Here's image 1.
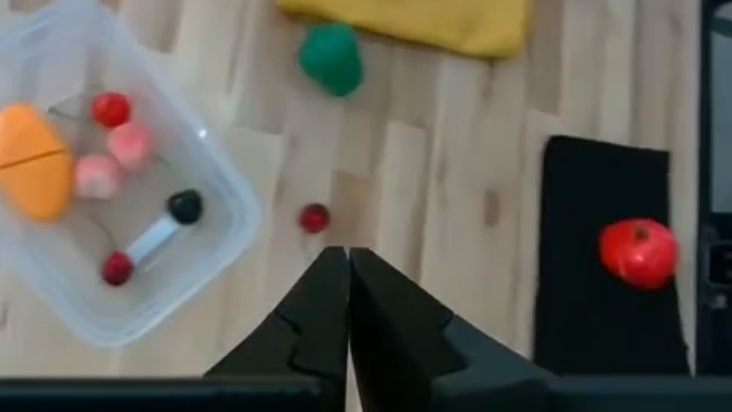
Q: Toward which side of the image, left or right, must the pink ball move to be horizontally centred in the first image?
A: right
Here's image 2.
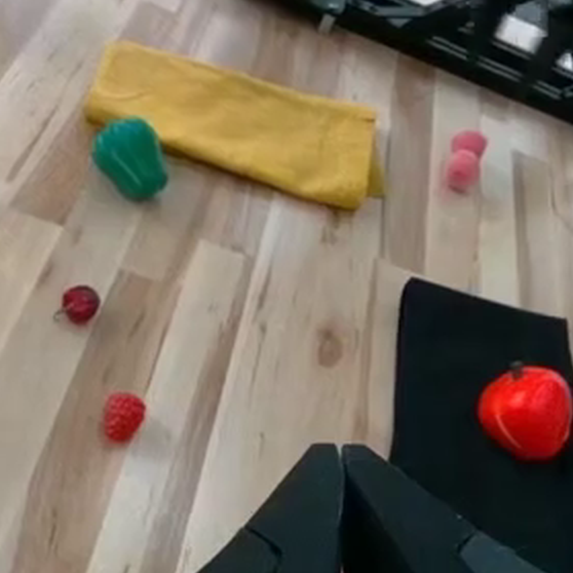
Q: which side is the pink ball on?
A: right
